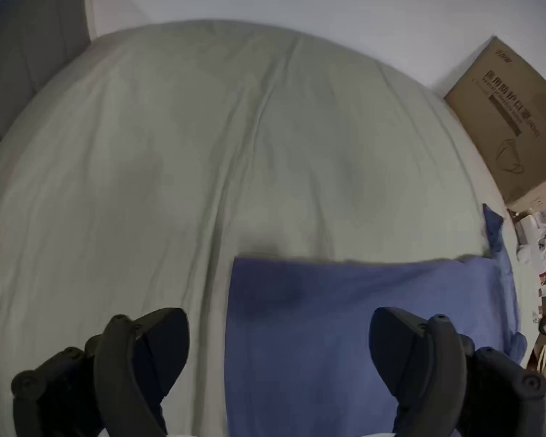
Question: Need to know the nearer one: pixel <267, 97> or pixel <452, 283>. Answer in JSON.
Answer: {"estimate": "pixel <452, 283>"}

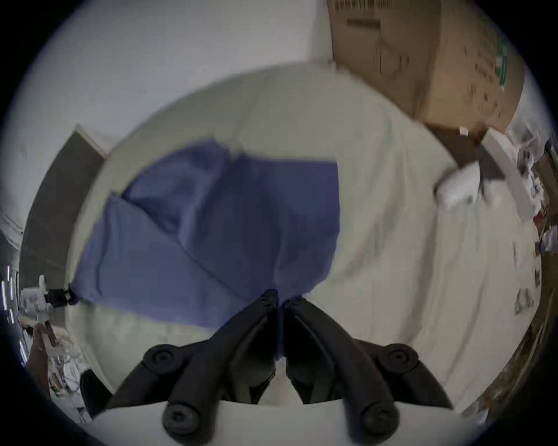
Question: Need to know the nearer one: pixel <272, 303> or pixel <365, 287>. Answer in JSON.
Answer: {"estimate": "pixel <272, 303>"}

